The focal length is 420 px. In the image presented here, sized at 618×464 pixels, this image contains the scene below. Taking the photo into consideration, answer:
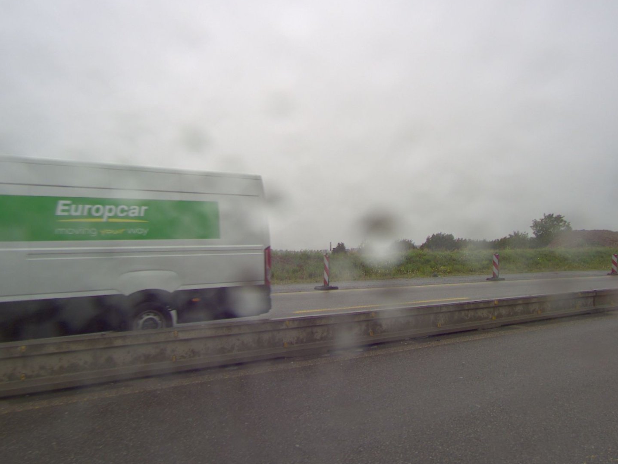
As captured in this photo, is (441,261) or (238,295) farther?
(441,261)

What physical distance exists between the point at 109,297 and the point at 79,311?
15.7 inches

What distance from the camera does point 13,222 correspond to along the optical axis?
500 cm

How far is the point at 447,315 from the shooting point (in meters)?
7.59

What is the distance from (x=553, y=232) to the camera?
8.62 m

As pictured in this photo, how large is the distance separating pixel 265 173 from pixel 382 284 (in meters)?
10.1

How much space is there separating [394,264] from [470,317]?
19.8 metres

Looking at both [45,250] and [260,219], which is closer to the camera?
[45,250]

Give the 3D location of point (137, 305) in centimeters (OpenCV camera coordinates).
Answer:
(-235, 97, 567)

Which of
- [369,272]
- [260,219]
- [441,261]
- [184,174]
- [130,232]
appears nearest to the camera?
[130,232]

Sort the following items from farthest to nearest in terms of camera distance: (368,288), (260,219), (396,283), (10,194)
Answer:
1. (396,283)
2. (368,288)
3. (260,219)
4. (10,194)

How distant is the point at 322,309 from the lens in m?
7.13

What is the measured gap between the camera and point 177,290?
602 cm

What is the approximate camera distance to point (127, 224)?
5735 mm

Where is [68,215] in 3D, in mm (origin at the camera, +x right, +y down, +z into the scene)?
(-3122, -206, 5336)

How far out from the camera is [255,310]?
21.7 ft

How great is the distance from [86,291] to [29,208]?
3.97 ft

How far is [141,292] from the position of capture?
580 cm

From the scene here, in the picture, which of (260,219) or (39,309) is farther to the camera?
(260,219)

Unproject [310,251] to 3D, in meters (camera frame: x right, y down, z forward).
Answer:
(0.01, 0.33, 7.33)

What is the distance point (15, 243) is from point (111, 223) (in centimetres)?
113

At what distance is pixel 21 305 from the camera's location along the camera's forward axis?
4979mm

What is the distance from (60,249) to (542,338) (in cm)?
856
